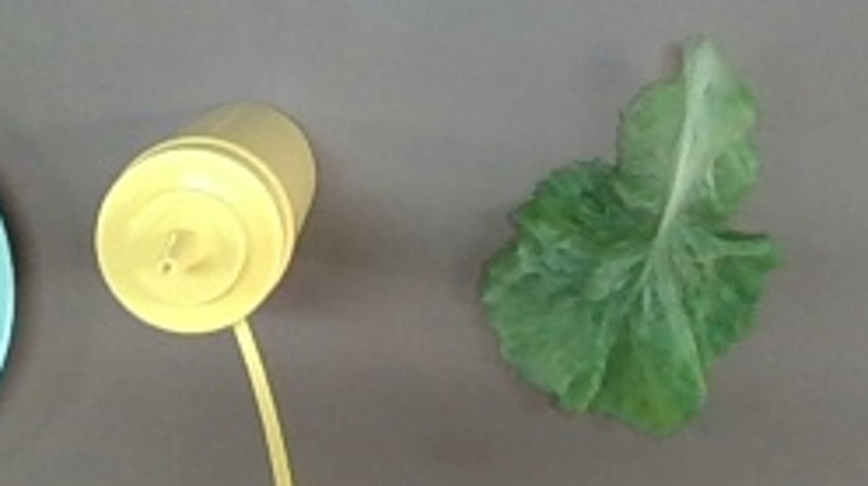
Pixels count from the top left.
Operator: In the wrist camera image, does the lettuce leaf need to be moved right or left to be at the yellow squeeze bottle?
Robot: left
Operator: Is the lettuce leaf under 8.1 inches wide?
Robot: yes
